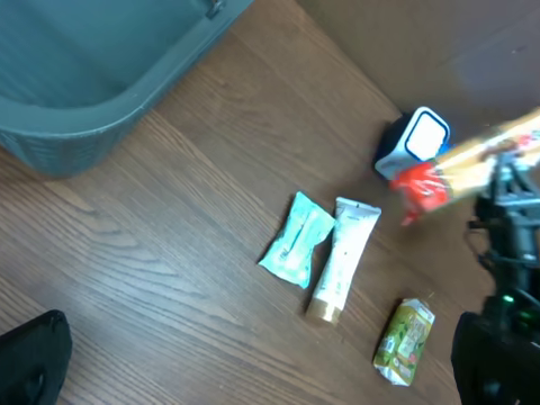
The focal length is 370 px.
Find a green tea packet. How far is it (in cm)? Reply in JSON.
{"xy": [402, 348], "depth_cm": 57.9}
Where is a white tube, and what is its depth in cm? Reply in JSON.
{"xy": [357, 215], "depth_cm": 59.3}
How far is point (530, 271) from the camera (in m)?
0.460
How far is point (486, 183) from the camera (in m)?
0.494
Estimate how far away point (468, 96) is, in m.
0.653
